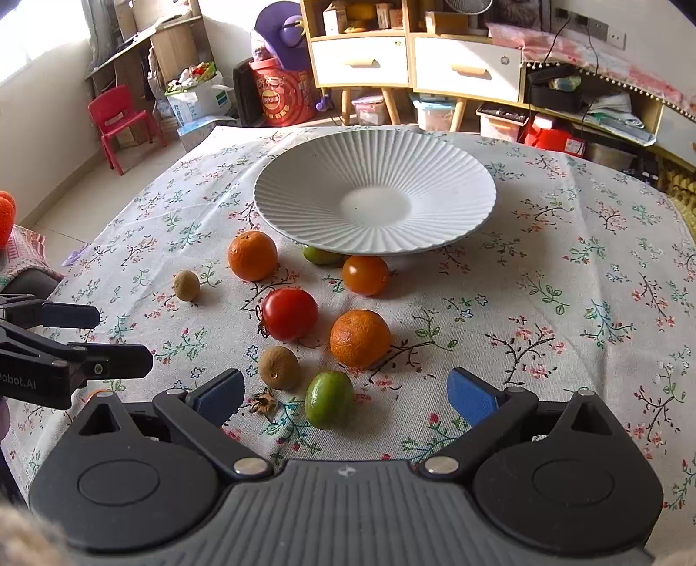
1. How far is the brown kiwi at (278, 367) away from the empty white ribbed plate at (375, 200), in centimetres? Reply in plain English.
The direct distance between the brown kiwi at (278, 367) and the empty white ribbed plate at (375, 200) works out to 17.9 cm.
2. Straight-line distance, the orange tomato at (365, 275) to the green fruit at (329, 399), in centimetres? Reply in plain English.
Straight-line distance, the orange tomato at (365, 275) to the green fruit at (329, 399): 9.0 cm.
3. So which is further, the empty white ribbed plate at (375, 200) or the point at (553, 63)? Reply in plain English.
Between the empty white ribbed plate at (375, 200) and the point at (553, 63), the one lying at greater depth is the point at (553, 63).
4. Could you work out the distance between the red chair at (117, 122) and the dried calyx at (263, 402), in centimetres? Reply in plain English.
A string stretched from the red chair at (117, 122) to the dried calyx at (263, 402) would measure 207.6 cm.
